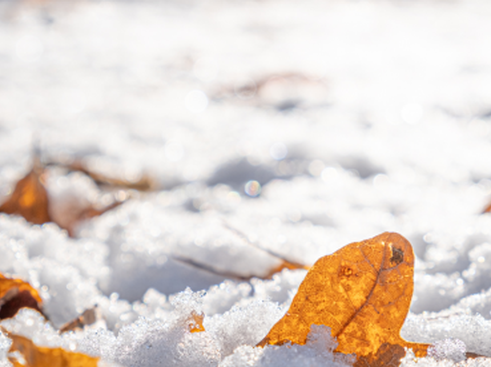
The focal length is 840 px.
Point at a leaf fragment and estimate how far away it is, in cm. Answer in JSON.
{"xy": [357, 303], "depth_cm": 22.8}
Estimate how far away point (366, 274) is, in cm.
22.8
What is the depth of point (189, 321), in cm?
23.1
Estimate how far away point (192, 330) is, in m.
0.232
